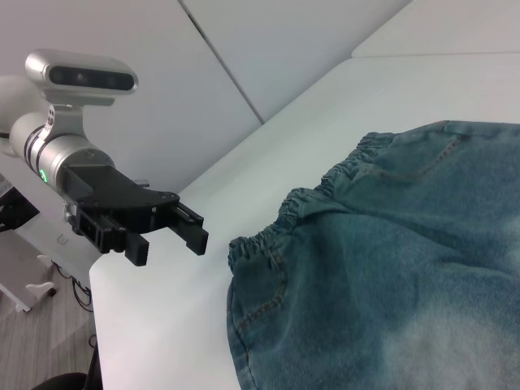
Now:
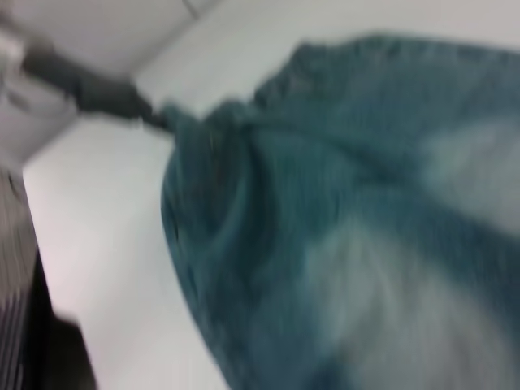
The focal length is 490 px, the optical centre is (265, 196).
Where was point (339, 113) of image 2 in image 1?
[410, 196]
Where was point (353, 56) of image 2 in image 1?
[423, 142]
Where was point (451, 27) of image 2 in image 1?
out of view
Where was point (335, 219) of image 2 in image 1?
[414, 303]
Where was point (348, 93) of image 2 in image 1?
[419, 177]
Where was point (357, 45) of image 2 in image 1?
[426, 132]
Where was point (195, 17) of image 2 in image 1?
[261, 123]
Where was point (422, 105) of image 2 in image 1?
[503, 185]
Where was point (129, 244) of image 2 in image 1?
[189, 333]
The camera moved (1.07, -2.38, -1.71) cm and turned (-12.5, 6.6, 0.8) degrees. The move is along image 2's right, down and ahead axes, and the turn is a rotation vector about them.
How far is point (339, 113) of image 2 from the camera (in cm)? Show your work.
Same point in image 1: (410, 196)
Lens distortion: small
Corrected for the turn = (410, 196) rotated by (12.5, -6.6, -0.8) degrees = (352, 87)
Disparity in y = 87 - 113 = -26 px
Pixels from centre = 87 - 196 = -109 px
Depth = (focal length * move down - pixels from centre * move ahead) / disparity = (490 * (-2.38) - (-109) * (-1.71)) / (-26) = (-1166.2 - 186.39) / (-26) = -1352.59 / (-26) = 52.0 cm
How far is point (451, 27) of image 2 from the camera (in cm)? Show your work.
Same point in image 1: out of view, so can't triangulate
Depth ~ 53.1 cm
